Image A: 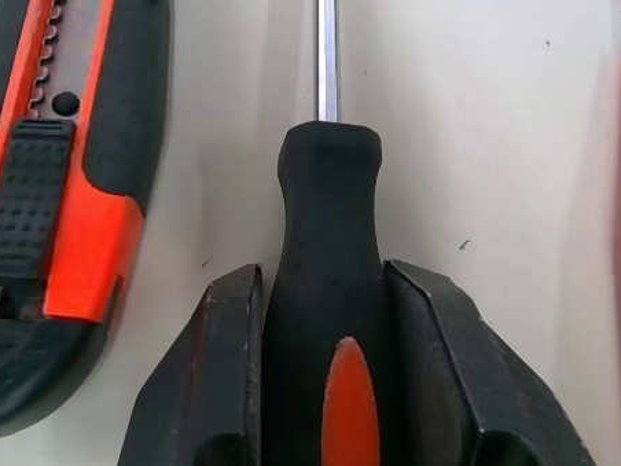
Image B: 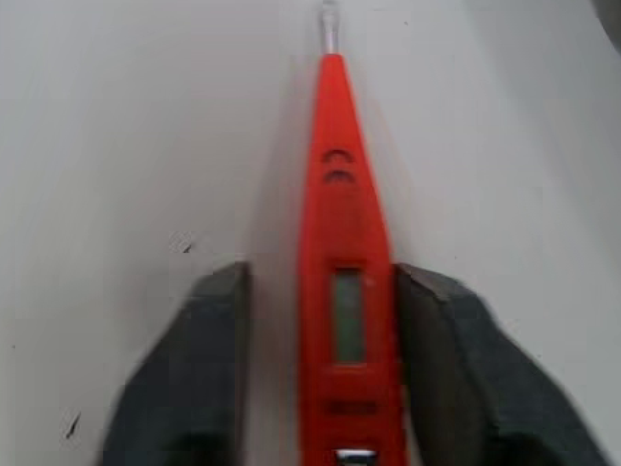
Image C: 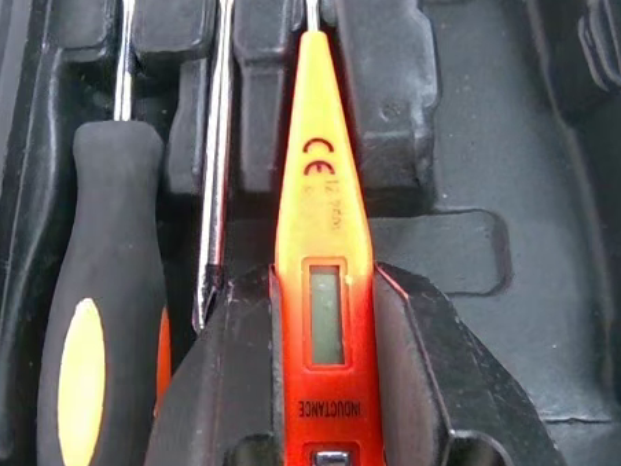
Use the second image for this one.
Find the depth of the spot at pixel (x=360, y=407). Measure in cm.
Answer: 8.6 centimetres
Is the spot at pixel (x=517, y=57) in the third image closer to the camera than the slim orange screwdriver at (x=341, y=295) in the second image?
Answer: nope
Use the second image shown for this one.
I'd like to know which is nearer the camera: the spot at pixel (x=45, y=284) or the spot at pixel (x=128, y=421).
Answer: the spot at pixel (x=128, y=421)
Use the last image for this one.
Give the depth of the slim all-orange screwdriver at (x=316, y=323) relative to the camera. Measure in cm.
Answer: 8.7 centimetres
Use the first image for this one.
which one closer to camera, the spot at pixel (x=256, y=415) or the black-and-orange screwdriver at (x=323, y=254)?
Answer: the spot at pixel (x=256, y=415)
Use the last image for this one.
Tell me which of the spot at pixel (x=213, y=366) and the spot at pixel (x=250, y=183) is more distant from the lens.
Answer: the spot at pixel (x=250, y=183)
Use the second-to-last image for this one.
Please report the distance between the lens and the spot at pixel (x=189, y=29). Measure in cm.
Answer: 11.4 centimetres
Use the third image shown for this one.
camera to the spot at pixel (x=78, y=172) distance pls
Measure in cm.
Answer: 10.1 centimetres
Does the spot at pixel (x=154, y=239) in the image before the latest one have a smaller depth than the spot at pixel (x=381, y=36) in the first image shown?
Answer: yep
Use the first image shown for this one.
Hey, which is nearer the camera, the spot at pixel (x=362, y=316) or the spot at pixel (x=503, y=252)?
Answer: the spot at pixel (x=362, y=316)
